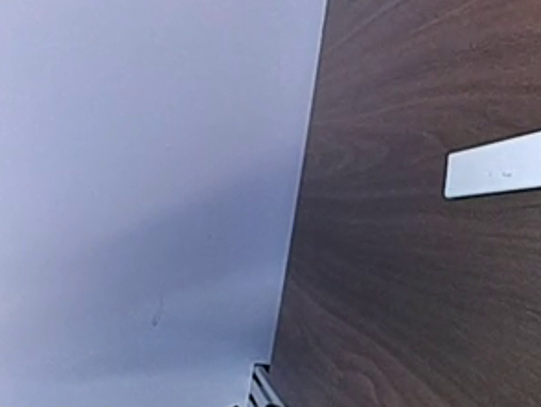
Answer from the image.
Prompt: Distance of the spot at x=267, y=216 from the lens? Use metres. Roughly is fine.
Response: roughly 0.79m

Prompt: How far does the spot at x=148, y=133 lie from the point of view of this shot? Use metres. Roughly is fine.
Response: roughly 0.76m

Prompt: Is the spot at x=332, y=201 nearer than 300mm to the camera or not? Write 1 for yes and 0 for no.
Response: 0

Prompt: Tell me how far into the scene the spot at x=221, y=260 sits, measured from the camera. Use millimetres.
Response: roughly 785mm

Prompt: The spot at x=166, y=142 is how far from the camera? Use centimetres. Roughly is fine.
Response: roughly 76cm

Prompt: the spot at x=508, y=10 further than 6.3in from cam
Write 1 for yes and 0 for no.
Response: 1

